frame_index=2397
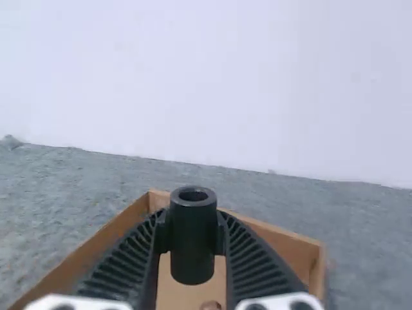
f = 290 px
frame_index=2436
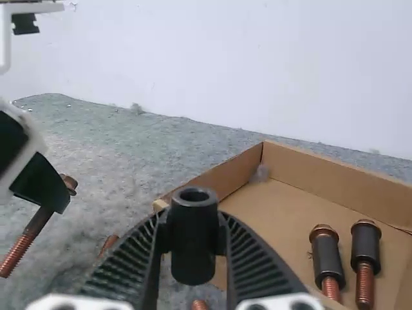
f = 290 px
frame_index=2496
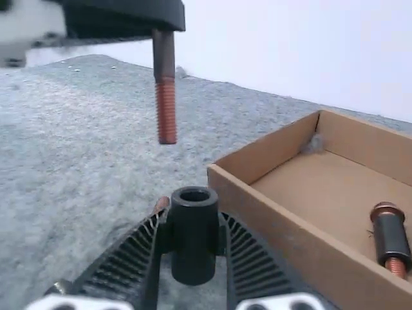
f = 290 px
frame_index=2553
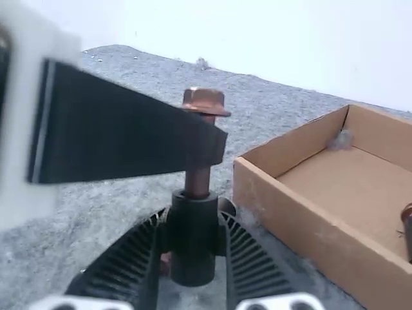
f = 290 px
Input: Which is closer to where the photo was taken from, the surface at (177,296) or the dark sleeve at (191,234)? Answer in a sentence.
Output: Of the surface at (177,296) and the dark sleeve at (191,234), the one in front from the camera's view is the dark sleeve at (191,234).
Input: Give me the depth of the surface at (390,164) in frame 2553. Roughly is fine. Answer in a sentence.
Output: The camera is separated from the surface at (390,164) in frame 2553 by 275 mm.
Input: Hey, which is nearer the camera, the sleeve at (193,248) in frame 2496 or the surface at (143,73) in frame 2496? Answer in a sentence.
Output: Between the sleeve at (193,248) in frame 2496 and the surface at (143,73) in frame 2496, the one more in the foreground is the sleeve at (193,248) in frame 2496.
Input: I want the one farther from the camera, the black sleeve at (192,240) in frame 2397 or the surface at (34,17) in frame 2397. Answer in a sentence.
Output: Of the black sleeve at (192,240) in frame 2397 and the surface at (34,17) in frame 2397, the more distant from the viewpoint is the surface at (34,17) in frame 2397.
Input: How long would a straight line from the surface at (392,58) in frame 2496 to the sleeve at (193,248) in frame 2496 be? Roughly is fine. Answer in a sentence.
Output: The real-world distance between the surface at (392,58) in frame 2496 and the sleeve at (193,248) in frame 2496 is approximately 384 mm.
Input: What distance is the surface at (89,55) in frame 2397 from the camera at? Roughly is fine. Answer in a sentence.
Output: The distance from the camera to the surface at (89,55) in frame 2397 is 409 mm.
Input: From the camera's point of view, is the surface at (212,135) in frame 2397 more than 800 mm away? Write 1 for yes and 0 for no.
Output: 0
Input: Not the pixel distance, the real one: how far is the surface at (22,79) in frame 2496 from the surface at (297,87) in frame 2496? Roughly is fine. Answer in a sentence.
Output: The straight-line distance between the surface at (22,79) in frame 2496 and the surface at (297,87) in frame 2496 is 487 mm.
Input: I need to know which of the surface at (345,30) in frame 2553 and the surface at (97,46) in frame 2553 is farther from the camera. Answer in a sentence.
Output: When the surface at (345,30) in frame 2553 and the surface at (97,46) in frame 2553 are compared by camera distance, the farther is the surface at (97,46) in frame 2553.
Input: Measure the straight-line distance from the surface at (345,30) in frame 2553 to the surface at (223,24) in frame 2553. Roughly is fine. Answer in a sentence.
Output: In the real scene, the surface at (345,30) in frame 2553 and the surface at (223,24) in frame 2553 are separated by 199 mm, point to point.
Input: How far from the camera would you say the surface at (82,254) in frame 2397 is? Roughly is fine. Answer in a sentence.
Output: Seen from the camera, the surface at (82,254) in frame 2397 lies at a depth of 233 mm.
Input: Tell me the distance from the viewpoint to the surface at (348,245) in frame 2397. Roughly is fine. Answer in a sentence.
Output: The estimated depth of the surface at (348,245) in frame 2397 from the camera is 301 mm.
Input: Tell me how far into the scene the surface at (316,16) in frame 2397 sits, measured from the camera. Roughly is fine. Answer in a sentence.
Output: The surface at (316,16) in frame 2397 has a depth from the camera of 327 mm.
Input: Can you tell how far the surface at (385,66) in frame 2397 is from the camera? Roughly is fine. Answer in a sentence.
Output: The z-distance from the camera to the surface at (385,66) in frame 2397 is 329 mm.
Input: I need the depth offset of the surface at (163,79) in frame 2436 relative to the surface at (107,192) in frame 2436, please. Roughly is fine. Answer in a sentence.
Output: The front-to-back separation from the surface at (107,192) in frame 2436 back to the surface at (163,79) in frame 2436 is 224 mm.
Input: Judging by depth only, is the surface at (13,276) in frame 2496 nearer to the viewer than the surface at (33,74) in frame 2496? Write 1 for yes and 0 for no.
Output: 1
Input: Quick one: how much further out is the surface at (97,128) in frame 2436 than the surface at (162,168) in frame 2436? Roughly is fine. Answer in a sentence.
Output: Along the depth axis, the surface at (97,128) in frame 2436 lies beyond the surface at (162,168) in frame 2436 by 122 mm.
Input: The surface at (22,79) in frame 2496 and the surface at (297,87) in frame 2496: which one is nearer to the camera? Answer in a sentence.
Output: Comparing the surface at (22,79) in frame 2496 with the surface at (297,87) in frame 2496, the nearer to the camera is the surface at (297,87) in frame 2496.
